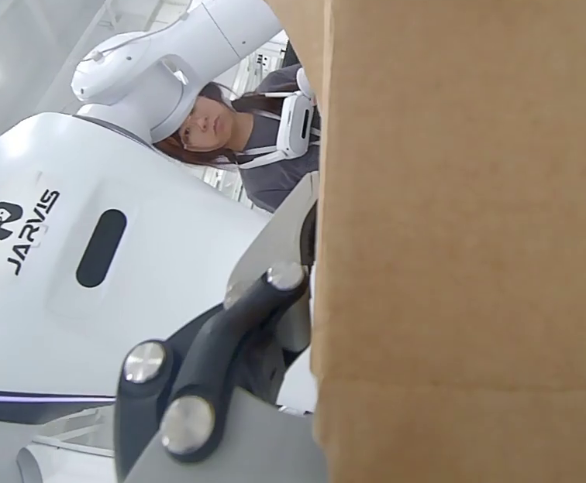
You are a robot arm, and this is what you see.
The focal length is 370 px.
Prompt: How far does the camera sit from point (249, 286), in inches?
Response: 3.5 inches

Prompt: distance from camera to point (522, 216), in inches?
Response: 2.2 inches

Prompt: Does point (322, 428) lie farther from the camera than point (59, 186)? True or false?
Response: false

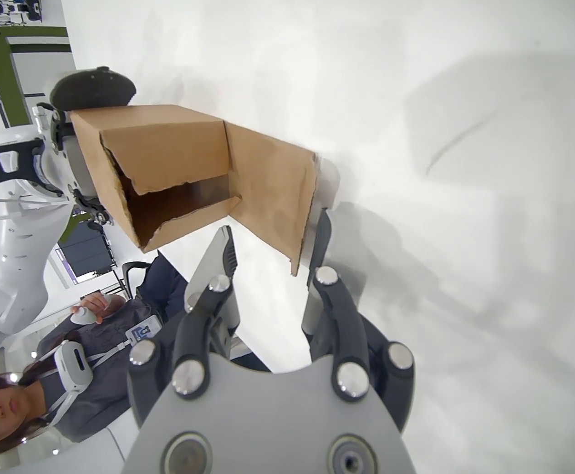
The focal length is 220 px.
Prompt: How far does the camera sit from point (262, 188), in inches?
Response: 5.5 inches

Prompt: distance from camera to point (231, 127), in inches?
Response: 5.6 inches

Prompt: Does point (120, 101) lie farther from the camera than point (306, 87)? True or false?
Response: true

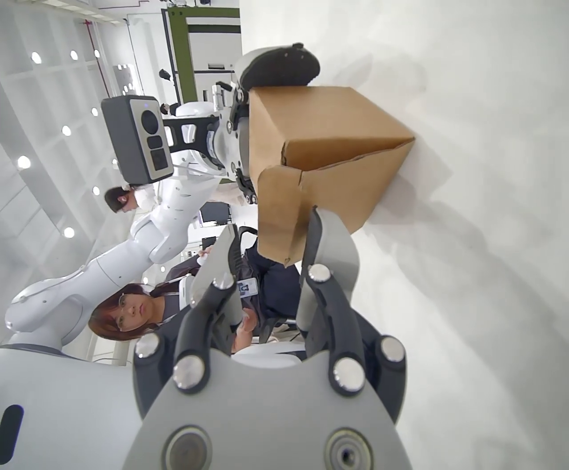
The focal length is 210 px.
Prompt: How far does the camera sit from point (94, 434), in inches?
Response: 10.3 inches

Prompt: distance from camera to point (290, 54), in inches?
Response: 4.7 inches

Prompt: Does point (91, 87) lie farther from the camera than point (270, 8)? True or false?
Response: true

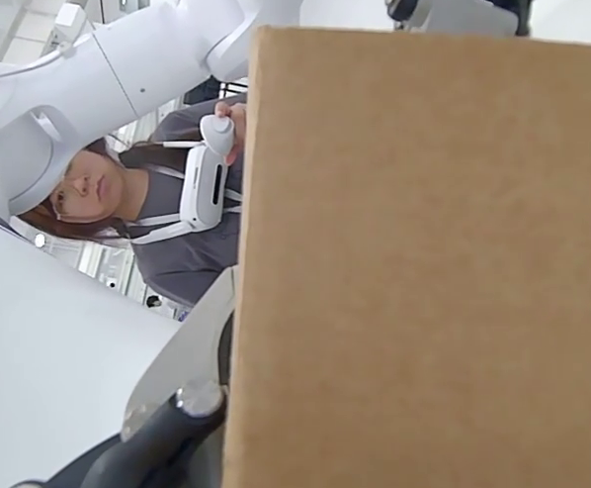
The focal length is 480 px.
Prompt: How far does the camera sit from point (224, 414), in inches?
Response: 3.0 inches

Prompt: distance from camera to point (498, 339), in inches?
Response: 2.4 inches

